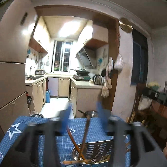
Q1. The blue desk at pixel 37,120 — depth?
A1. 411 millimetres.

Q2. Which is closest to the camera between the surface at 92,132 and the surface at 124,59?
A2. I'd say the surface at 92,132.

Q3. Say the depth of the surface at 83,114.
A3. Looks like 1443 millimetres.

Q4. I'd like to know the distance between the blue desk at pixel 37,120 and the surface at 124,59.
A4. About 1396 millimetres apart.

Q5. I need to know: is the surface at 140,114 over 2000 millimetres from the camera? (yes/no)
A5. no

Q6. Depth estimate for the surface at 105,100, please.
A6. 1426 millimetres or so.

Q7. The surface at 105,100 to the surface at 140,114, how far?
A7. About 826 millimetres, straight-line.

